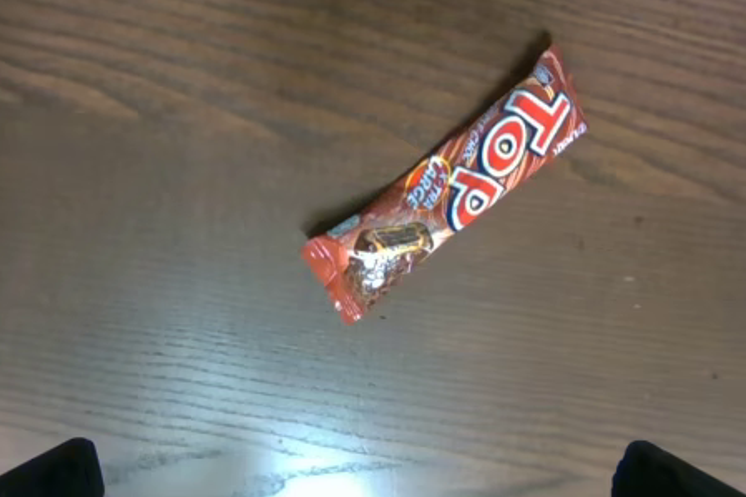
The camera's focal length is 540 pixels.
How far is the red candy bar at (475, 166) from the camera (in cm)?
28.8
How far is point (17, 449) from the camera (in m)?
0.303
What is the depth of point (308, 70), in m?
0.290
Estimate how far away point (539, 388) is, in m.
0.329
